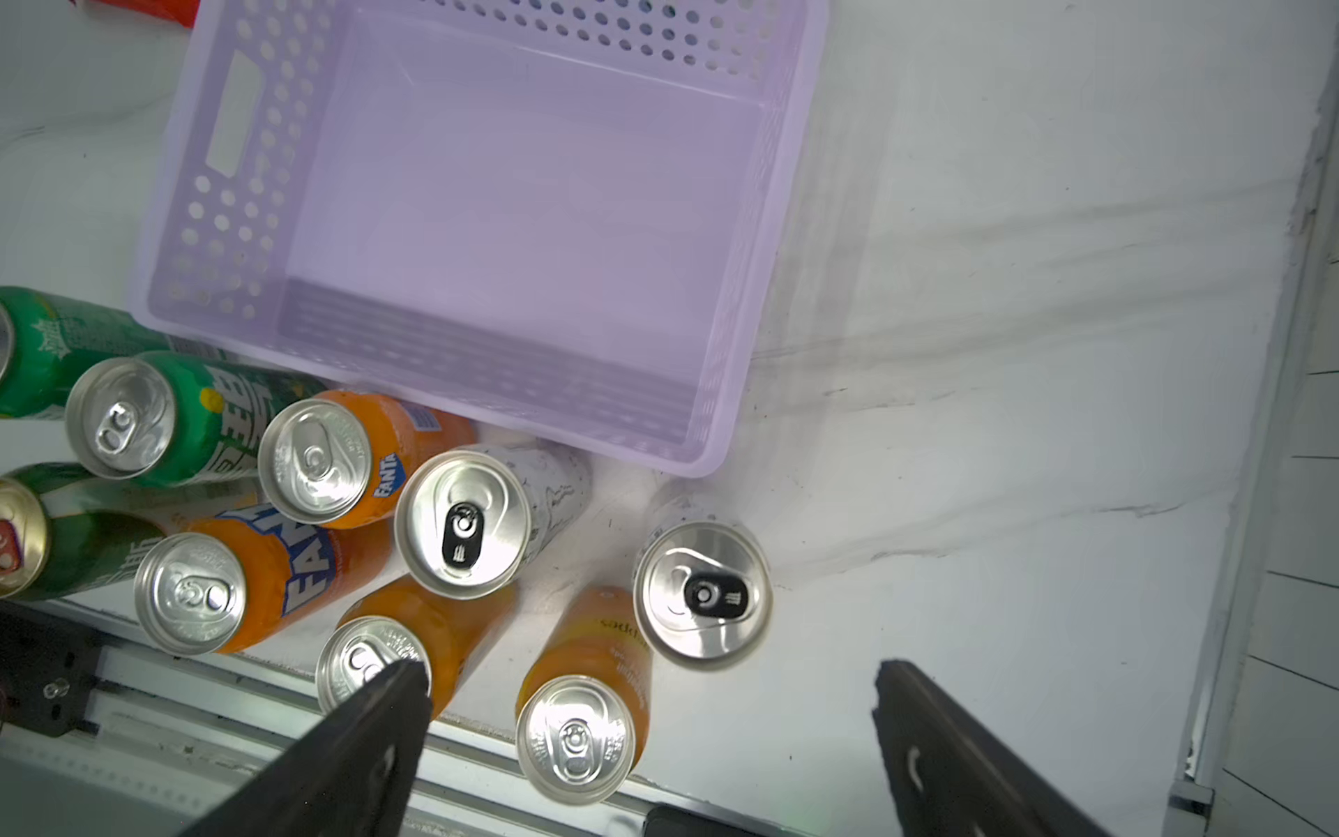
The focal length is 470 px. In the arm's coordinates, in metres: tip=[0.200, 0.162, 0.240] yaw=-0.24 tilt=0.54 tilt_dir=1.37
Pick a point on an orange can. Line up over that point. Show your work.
Orange can: at (346, 446)
Spot straight below the gripper: (661, 576)
Error right in the image ≈ -0.147 m
Error up in the image ≈ 0.047 m
Image right, in the arm's axes = (cos(yaw), sin(yaw)) = (cos(-0.24), sin(-0.24)) = (0.971, -0.238)
Image up, in the arm's axes = (-sin(yaw), cos(yaw)) = (0.238, 0.971)
Move = error right · image right + error up · image up = -0.147 · (0.971, -0.238) + 0.047 · (0.238, 0.971) = (-0.132, 0.081) m
Goal = tip + move = (0.200, 0.162) + (-0.132, 0.081) = (0.068, 0.243) m
Length of the move = √((-0.132)² + 0.081²) = 0.155 m
Lined up to begin with (within 0.02 m)? 0.155 ≥ 0.02, so no
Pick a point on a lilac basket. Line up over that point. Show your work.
Lilac basket: at (467, 213)
Spot straight below the gripper: (661, 576)
Error right in the image ≈ -0.140 m
Error up in the image ≈ 0.203 m
Image right, in the arm's axes = (cos(yaw), sin(yaw)) = (cos(-0.24), sin(-0.24)) = (0.971, -0.238)
Image up, in the arm's axes = (-sin(yaw), cos(yaw)) = (0.238, 0.971)
Move = error right · image right + error up · image up = -0.140 · (0.971, -0.238) + 0.203 · (0.238, 0.971) = (-0.088, 0.230) m
Goal = tip + move = (0.200, 0.162) + (-0.088, 0.230) = (0.112, 0.392) m
Length of the move = √((-0.088)² + 0.230²) = 0.246 m
Lined up to begin with (within 0.02 m)? 0.246 ≥ 0.02, so no
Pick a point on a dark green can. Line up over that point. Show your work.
Dark green can: at (169, 416)
Spot straight below the gripper: (661, 576)
Error right in the image ≈ -0.237 m
Error up in the image ≈ 0.059 m
Image right, in the arm's axes = (cos(yaw), sin(yaw)) = (cos(-0.24), sin(-0.24)) = (0.971, -0.238)
Image up, in the arm's axes = (-sin(yaw), cos(yaw)) = (0.238, 0.971)
Move = error right · image right + error up · image up = -0.237 · (0.971, -0.238) + 0.059 · (0.238, 0.971) = (-0.216, 0.114) m
Goal = tip + move = (0.200, 0.162) + (-0.216, 0.114) = (-0.016, 0.276) m
Length of the move = √((-0.216)² + 0.114²) = 0.244 m
Lined up to begin with (within 0.02 m)? 0.244 ≥ 0.02, so no
